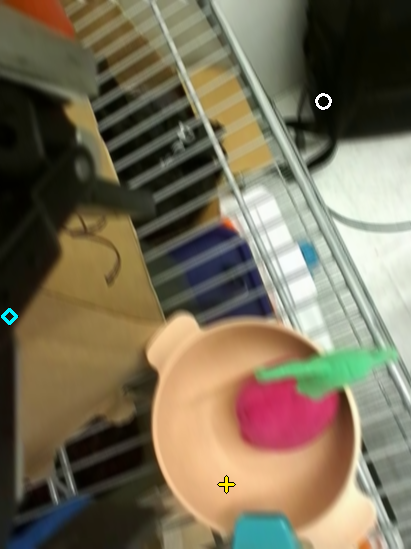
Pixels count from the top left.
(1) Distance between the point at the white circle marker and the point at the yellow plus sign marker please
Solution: I get 30.8 inches.
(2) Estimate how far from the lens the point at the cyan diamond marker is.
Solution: About 3.4 inches from the camera.
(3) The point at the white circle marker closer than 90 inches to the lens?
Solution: yes
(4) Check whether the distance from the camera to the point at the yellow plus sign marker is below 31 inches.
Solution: yes
